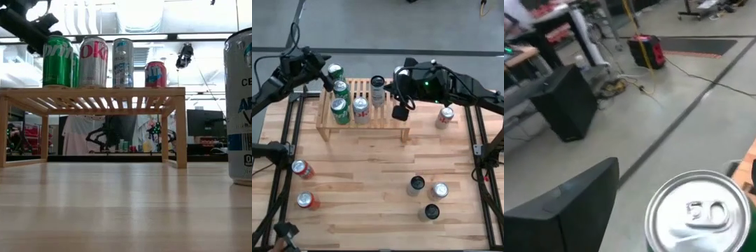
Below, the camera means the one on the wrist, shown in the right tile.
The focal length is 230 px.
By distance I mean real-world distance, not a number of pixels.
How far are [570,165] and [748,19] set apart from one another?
3.134 m

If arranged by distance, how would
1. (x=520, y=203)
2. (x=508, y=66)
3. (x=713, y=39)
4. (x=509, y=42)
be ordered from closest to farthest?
(x=520, y=203) → (x=508, y=66) → (x=509, y=42) → (x=713, y=39)

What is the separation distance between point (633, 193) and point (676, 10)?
4.224m

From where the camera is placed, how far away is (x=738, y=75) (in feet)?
7.107

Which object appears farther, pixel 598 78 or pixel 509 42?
pixel 598 78

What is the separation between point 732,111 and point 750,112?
151mm

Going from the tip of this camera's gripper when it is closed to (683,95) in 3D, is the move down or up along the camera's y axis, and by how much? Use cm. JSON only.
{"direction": "up", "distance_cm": 32.8}

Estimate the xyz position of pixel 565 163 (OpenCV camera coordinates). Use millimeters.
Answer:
(-553, 338, 2110)

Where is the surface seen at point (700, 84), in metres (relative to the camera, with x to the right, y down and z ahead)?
(0.733, -0.426, 2.280)

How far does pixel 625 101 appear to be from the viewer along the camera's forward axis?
2591 millimetres

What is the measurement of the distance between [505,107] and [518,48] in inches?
24.52

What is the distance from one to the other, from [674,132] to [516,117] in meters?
1.701

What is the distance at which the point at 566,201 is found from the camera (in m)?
0.067

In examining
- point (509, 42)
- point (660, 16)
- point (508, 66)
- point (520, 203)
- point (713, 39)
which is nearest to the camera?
point (520, 203)

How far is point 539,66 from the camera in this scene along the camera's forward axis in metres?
2.545

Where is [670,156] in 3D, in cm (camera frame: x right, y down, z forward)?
(30.8, 23.1, 169.4)

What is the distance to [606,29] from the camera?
4.199 metres

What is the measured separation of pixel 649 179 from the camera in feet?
5.246

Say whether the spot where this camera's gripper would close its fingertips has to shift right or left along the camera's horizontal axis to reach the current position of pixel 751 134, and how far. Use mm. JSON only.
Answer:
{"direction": "right", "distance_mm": 859}

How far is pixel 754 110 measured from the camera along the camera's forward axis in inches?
67.62

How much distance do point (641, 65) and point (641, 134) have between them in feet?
4.674

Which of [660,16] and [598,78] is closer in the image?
[598,78]

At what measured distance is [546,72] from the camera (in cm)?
259.0

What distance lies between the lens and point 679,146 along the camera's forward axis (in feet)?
5.681

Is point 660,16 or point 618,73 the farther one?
point 660,16

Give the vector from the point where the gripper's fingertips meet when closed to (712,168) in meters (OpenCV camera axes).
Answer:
(0.525, 0.269, 1.348)

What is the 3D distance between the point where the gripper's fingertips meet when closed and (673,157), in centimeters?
161.1
